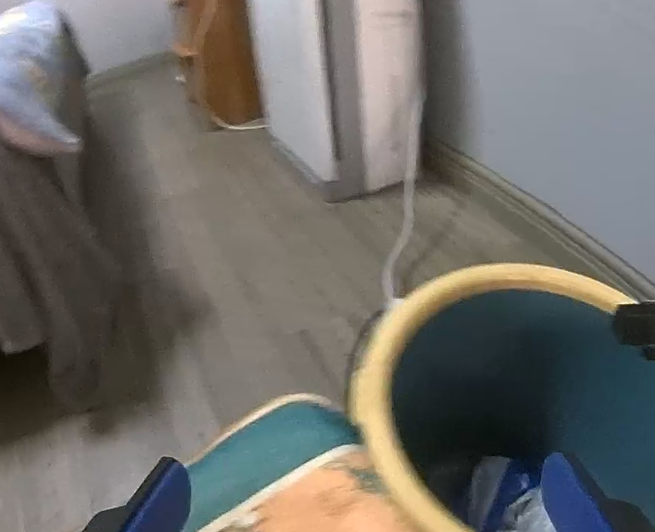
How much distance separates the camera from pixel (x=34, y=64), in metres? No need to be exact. About 0.72 metres.
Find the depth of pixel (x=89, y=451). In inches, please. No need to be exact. About 22 inches.
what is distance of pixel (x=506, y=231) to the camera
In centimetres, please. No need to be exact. About 85 centimetres.
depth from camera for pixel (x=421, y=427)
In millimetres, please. About 381 millimetres.
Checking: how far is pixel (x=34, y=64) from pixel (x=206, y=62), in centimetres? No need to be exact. About 66 centimetres.
